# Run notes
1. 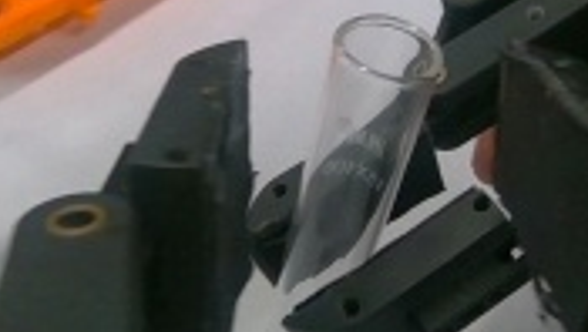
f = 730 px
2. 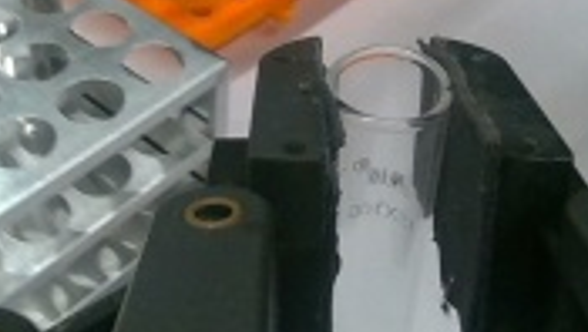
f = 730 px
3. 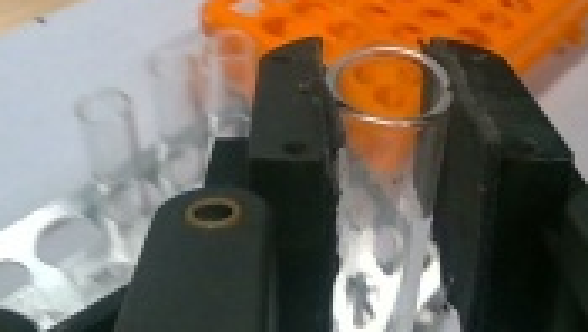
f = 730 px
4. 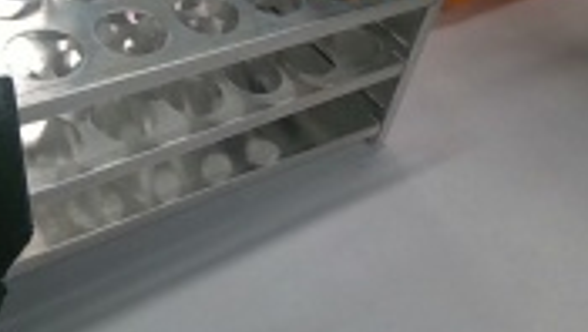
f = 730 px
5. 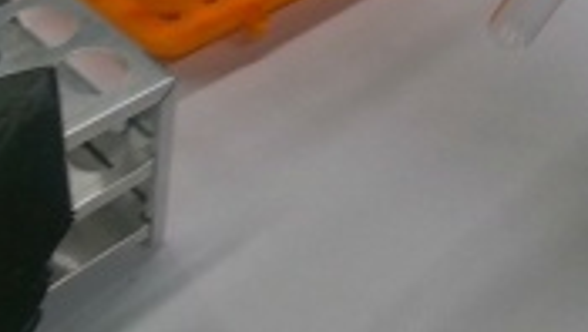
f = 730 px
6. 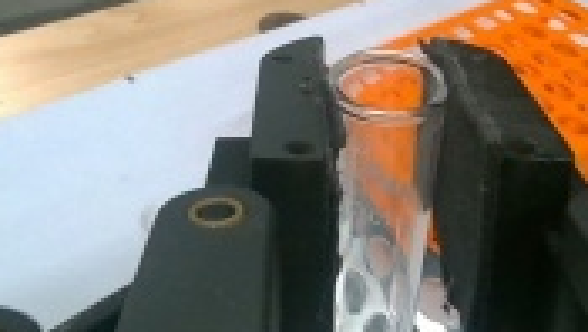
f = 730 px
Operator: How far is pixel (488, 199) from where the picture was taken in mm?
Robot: 81 mm
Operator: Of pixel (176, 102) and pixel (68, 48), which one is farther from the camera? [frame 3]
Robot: Pixel (68, 48)
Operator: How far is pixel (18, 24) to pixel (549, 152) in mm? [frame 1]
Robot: 256 mm
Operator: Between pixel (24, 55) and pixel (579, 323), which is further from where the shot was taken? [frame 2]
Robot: Pixel (24, 55)
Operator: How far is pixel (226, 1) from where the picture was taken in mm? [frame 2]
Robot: 329 mm
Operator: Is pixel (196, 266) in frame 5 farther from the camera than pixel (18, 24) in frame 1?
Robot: Nope
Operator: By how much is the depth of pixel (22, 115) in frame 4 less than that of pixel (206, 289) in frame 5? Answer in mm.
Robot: 79 mm
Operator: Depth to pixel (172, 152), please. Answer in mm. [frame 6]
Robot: 386 mm
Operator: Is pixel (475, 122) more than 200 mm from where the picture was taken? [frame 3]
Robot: Nope
